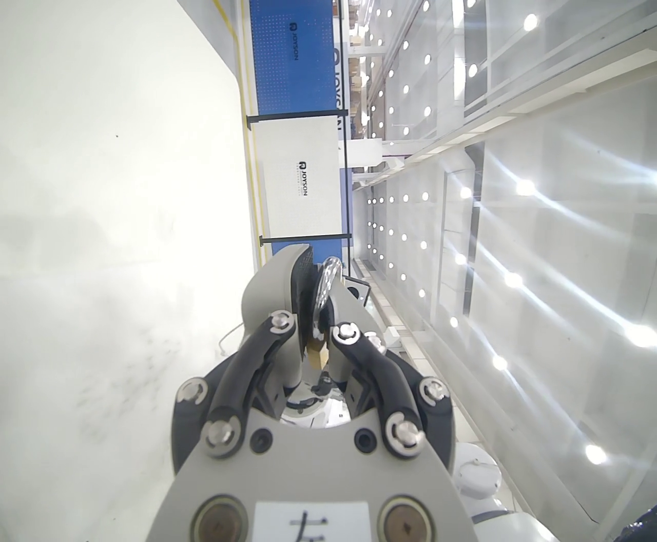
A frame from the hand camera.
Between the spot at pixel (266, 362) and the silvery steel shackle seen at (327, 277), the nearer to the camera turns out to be the spot at pixel (266, 362).
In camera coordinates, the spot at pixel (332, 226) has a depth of 292 cm.
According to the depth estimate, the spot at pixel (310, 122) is 259 cm from the camera.
